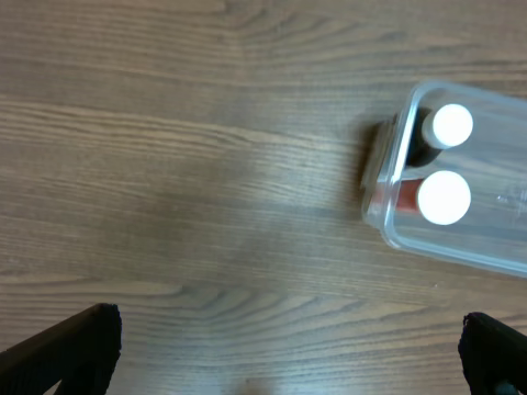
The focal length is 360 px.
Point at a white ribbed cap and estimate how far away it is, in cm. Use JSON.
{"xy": [445, 191], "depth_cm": 22.6}
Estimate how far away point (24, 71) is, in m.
0.332
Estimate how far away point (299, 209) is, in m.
0.359
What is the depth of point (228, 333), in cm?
35.5
